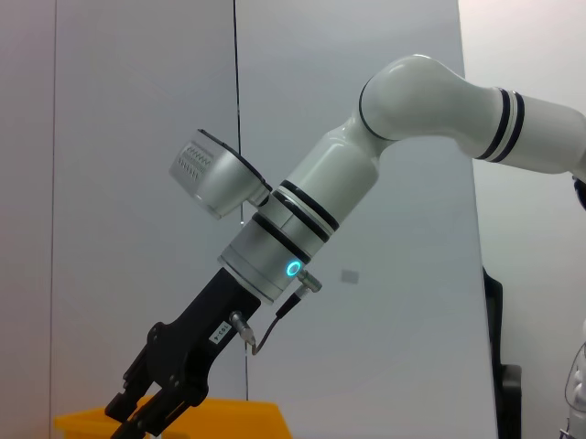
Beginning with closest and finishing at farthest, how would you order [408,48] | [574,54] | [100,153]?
[100,153], [408,48], [574,54]

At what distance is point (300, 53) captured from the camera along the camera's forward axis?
39.87 inches

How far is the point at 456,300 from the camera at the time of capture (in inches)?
33.55

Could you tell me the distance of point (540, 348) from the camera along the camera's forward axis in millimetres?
2336

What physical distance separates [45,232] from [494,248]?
2.171m

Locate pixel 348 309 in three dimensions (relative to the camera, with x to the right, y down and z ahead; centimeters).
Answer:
(10.1, 14.4, 91.6)

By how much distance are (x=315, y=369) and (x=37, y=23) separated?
647mm

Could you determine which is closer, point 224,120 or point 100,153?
point 100,153

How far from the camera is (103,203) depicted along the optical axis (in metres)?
0.727

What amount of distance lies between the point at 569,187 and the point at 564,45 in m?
0.625

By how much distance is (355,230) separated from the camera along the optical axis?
0.928 metres

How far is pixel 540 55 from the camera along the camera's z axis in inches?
96.22

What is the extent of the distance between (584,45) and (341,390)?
2.159 m

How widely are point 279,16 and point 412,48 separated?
0.864 ft

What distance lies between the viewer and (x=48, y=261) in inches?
25.27

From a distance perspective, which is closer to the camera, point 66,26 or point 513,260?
point 66,26

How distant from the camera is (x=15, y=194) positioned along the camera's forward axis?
614 millimetres

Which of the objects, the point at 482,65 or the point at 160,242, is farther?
the point at 482,65

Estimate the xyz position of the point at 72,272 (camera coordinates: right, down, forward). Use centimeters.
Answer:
(-25.6, 6.0, 67.1)

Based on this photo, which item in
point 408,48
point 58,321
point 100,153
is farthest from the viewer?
point 408,48

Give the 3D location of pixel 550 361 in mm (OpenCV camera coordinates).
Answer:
(1084, 576, 2315)

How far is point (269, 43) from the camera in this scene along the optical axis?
104.2 cm

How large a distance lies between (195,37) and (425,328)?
2.021 feet
